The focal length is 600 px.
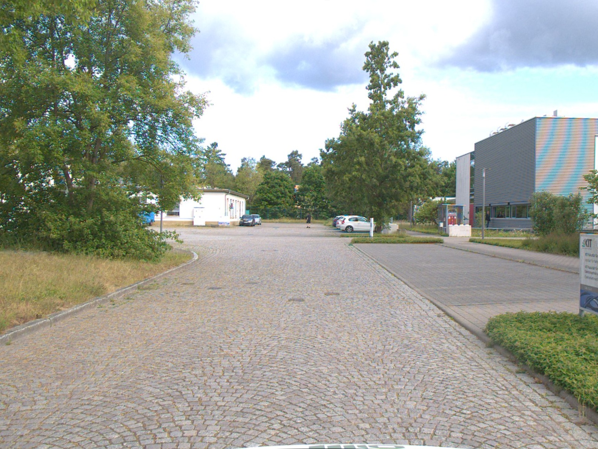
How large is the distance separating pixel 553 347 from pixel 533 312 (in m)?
3.41

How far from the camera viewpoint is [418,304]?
1126cm

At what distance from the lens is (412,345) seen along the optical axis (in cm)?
749

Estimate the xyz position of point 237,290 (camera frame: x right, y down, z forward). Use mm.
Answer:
(-1300, 1333, 12864)

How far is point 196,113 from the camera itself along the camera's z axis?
1535 cm

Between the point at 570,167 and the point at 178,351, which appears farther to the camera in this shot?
the point at 570,167

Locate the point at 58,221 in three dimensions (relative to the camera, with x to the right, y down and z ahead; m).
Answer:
(-5.97, -0.08, 15.26)

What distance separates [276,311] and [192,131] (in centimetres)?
763

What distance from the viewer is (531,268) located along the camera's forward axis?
1767 centimetres

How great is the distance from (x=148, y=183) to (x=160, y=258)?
2453 mm

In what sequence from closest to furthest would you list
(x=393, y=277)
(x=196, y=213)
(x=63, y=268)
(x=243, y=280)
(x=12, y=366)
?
1. (x=12, y=366)
2. (x=63, y=268)
3. (x=243, y=280)
4. (x=393, y=277)
5. (x=196, y=213)

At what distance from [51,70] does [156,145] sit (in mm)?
3334

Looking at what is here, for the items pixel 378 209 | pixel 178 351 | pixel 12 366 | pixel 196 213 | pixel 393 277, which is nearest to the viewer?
pixel 12 366

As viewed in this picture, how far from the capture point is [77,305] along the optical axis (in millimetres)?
10155

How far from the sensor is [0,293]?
31.8 ft

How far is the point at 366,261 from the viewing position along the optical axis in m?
21.6

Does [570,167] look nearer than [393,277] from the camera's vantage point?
No

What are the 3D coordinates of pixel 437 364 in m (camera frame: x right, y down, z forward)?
(1.53, 1.46, 6.58)

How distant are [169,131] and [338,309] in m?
8.16

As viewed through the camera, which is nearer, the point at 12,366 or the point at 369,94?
the point at 12,366

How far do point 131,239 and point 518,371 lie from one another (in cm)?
1187

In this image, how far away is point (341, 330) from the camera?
28.1 feet

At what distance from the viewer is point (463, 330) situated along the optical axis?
28.6 ft
